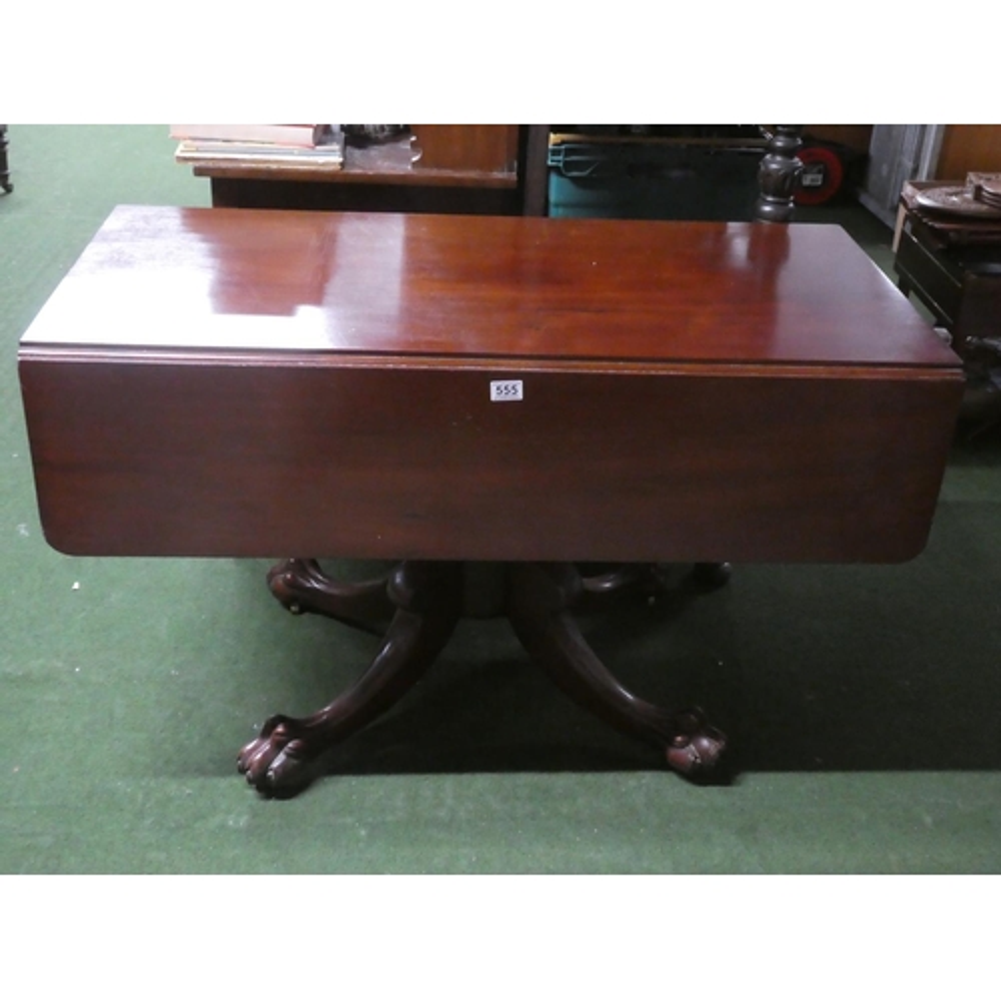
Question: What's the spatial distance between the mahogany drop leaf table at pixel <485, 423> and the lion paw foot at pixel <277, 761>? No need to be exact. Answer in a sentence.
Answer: It's about 0.7 m.

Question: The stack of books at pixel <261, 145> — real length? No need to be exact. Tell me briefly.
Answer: Best guess, 0.3 m.

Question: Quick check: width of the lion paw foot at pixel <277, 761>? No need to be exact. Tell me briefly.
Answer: 0.1 m

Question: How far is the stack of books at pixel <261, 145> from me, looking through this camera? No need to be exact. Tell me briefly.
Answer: 3.0 m or so.

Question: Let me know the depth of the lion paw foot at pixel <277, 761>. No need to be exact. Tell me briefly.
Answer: Around 2.7 m.

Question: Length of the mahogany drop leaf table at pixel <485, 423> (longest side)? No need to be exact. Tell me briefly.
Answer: About 1.2 m, I think.

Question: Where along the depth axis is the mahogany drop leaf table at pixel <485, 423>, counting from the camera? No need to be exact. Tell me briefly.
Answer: About 2.3 m.

